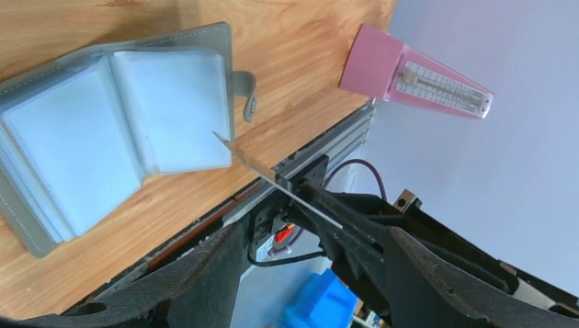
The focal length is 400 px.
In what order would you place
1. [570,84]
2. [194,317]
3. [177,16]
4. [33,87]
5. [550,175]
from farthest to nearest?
1. [550,175]
2. [570,84]
3. [177,16]
4. [33,87]
5. [194,317]

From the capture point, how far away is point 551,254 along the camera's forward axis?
2.328 feet

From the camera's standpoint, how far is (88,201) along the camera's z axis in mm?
247

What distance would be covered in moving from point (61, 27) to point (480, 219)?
2.490 feet

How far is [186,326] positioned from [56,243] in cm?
20.2

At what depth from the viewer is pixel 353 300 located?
879mm

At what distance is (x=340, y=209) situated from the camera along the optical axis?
21.0 cm

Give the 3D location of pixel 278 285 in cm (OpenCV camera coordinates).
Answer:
(-2.0, 21.7, 70.3)

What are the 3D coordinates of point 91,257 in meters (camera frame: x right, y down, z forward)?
(-0.140, 0.067, 0.287)

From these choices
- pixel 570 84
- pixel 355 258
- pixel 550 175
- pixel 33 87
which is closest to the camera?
pixel 33 87

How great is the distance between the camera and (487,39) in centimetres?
63.1

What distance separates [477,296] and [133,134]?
0.23 metres

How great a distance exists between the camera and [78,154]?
22.8cm

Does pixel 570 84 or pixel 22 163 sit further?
pixel 570 84

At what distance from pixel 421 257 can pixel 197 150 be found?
20.2cm

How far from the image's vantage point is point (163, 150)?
27.5cm

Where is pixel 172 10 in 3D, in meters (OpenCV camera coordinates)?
(-0.074, -0.097, 0.262)

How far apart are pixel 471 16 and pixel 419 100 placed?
0.21m

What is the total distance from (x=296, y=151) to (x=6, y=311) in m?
0.36

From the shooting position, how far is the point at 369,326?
432.6 cm

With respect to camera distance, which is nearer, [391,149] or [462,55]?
[462,55]

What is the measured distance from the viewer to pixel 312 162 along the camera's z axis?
598 millimetres

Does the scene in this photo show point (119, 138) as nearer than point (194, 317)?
No
